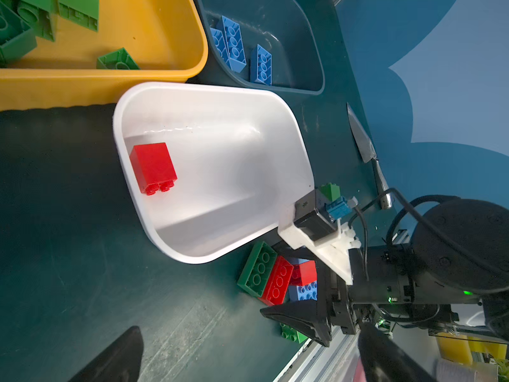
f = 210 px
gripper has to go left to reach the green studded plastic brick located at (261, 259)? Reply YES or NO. NO.
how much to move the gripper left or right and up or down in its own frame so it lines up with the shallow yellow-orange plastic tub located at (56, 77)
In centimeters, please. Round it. To line the gripper up with the shallow yellow-orange plastic tub located at (56, 77) in its own frame, it should move 14 cm left and 10 cm up.
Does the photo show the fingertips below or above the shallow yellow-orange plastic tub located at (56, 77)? In the photo, the fingertips are below the shallow yellow-orange plastic tub located at (56, 77).
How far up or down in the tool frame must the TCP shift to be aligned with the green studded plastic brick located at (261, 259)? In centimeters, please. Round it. The gripper's vertical error to the green studded plastic brick located at (261, 259), expressed in its own frame, is 10 cm down.
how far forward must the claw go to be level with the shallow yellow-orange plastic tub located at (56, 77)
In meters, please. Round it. The gripper's remaining advance to be level with the shallow yellow-orange plastic tub located at (56, 77) is 0.12 m.
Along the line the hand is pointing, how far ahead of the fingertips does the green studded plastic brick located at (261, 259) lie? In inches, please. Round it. To be level with the green studded plastic brick located at (261, 259), the gripper must still advance 7 in.
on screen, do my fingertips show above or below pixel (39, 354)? The fingertips appear above pixel (39, 354) in the photo.
